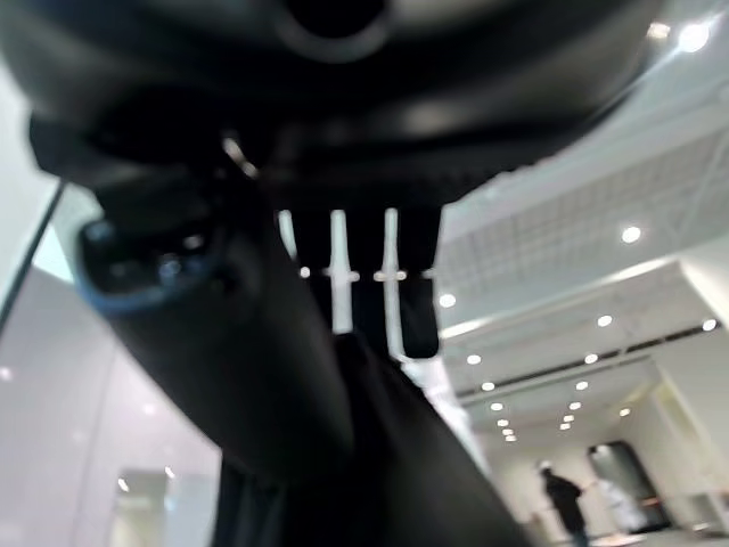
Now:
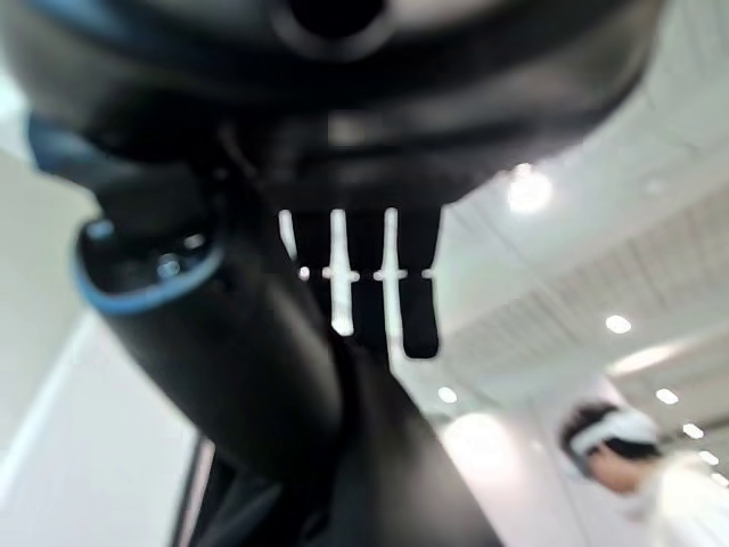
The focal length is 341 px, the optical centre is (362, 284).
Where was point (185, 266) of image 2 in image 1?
on the gripper
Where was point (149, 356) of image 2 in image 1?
on the gripper
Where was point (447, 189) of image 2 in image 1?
on the gripper
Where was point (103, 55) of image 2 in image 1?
on the gripper
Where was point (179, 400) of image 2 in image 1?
on the gripper
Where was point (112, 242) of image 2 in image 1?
on the gripper
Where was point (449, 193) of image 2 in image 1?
on the gripper
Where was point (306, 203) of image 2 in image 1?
on the gripper
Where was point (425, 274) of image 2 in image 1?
on the gripper
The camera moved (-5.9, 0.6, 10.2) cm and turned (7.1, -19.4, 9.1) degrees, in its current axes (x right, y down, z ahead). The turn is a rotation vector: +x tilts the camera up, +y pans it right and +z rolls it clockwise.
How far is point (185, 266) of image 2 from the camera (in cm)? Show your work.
Match in image 1: it moves with the camera, so can't triangulate
Depth ~ 5.3 cm
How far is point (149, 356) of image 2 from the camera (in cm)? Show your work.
Match in image 1: it moves with the camera, so can't triangulate
Depth ~ 5.6 cm
